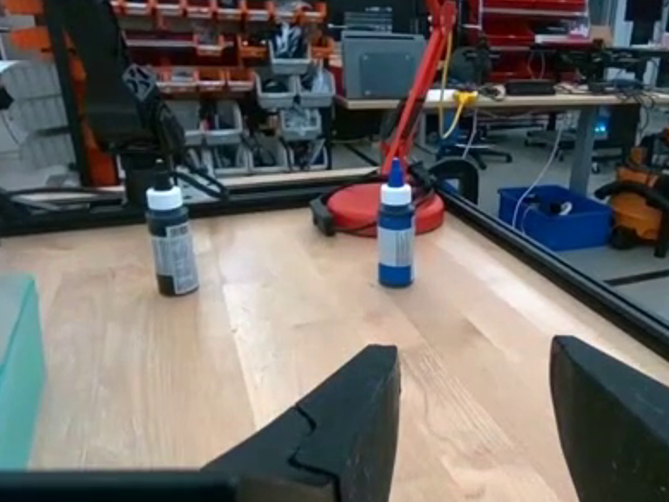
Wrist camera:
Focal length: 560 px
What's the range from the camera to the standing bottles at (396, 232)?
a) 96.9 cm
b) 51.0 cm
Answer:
b) 51.0 cm
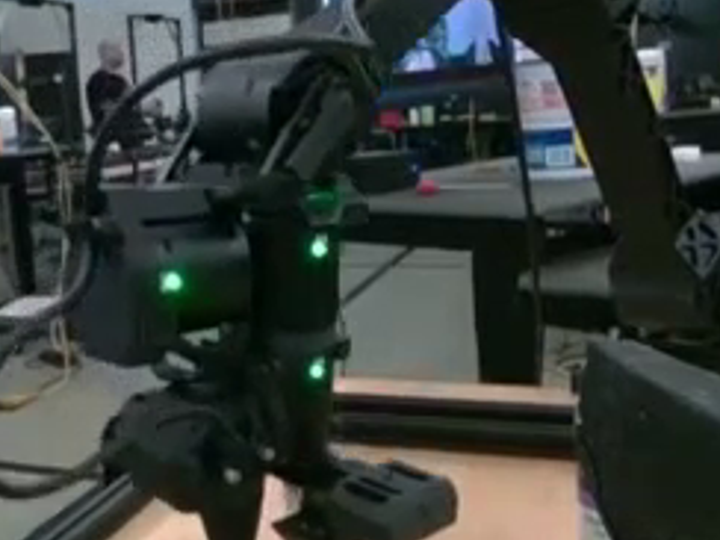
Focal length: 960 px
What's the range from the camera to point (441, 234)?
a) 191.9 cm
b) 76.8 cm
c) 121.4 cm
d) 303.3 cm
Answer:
c) 121.4 cm
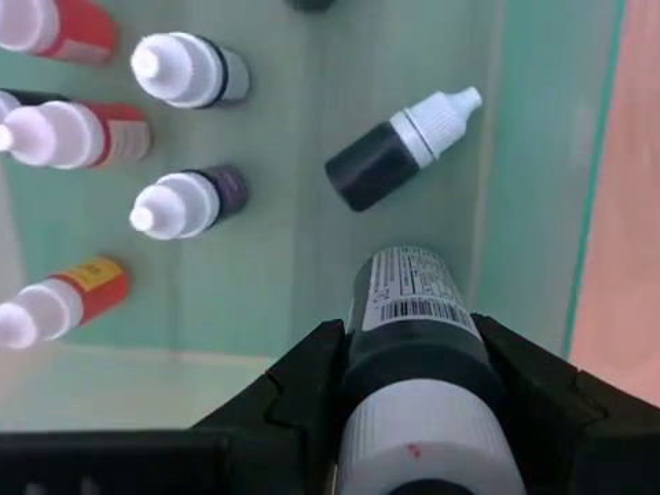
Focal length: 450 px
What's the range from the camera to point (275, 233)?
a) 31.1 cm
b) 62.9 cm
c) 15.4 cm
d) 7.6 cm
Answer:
c) 15.4 cm
